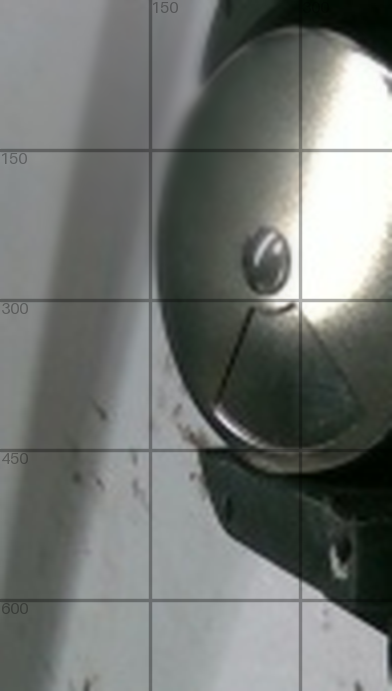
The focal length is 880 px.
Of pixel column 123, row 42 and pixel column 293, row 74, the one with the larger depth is pixel column 123, row 42.
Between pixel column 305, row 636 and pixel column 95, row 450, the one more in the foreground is pixel column 305, row 636.
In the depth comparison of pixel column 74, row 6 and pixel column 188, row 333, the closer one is pixel column 188, row 333.
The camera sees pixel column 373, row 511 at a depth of seventy-one millimetres.
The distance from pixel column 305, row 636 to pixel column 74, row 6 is one hundred ninety-six millimetres.
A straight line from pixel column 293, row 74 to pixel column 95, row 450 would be two hundred twenty-seven millimetres long.
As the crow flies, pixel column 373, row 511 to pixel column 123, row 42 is two hundred ten millimetres.
